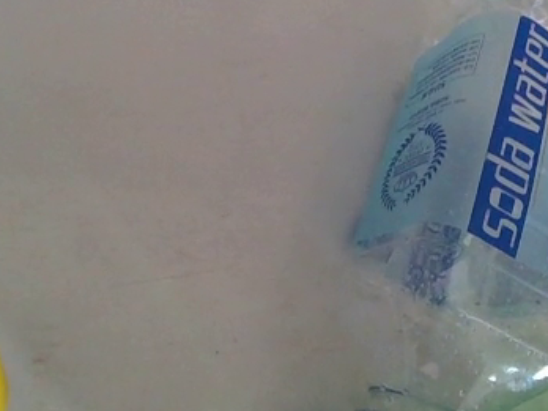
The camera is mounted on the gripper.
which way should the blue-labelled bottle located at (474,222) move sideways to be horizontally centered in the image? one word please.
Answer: left
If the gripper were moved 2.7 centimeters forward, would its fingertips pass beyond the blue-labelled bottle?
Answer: no
